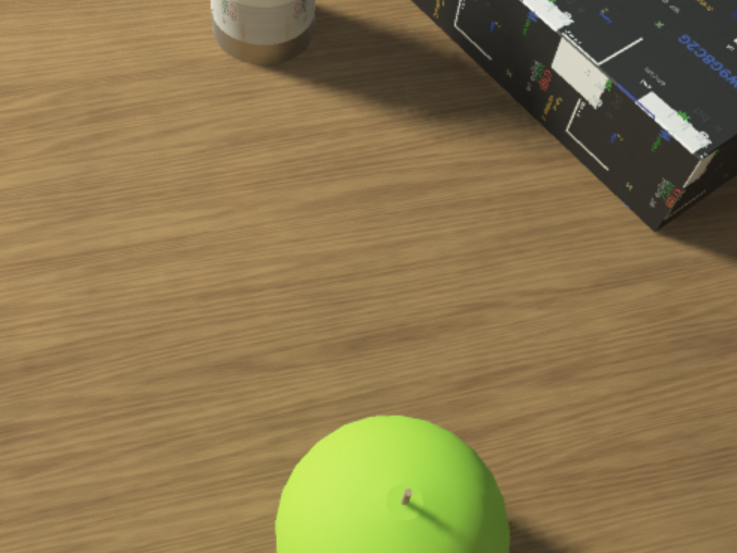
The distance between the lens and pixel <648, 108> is 0.417 m.
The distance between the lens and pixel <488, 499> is 0.312 m.
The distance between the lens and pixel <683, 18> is 0.448 m.
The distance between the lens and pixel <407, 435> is 0.317 m.
